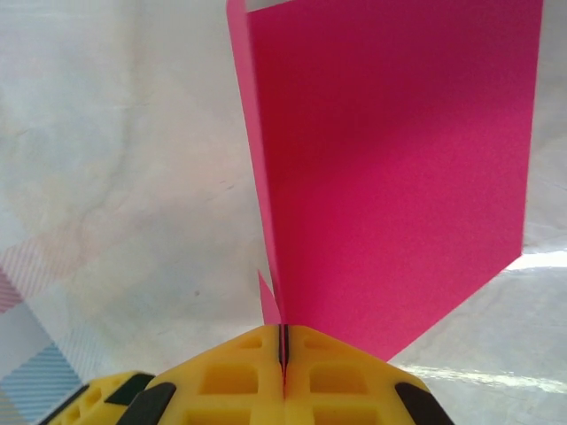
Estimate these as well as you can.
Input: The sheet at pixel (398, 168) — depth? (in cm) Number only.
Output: 12.2
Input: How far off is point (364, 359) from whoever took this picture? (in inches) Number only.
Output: 2.8
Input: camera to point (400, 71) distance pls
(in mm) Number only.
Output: 108
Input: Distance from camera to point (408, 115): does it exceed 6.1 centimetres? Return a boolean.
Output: true
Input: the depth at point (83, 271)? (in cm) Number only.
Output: 34.2
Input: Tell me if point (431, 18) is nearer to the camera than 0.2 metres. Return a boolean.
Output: true
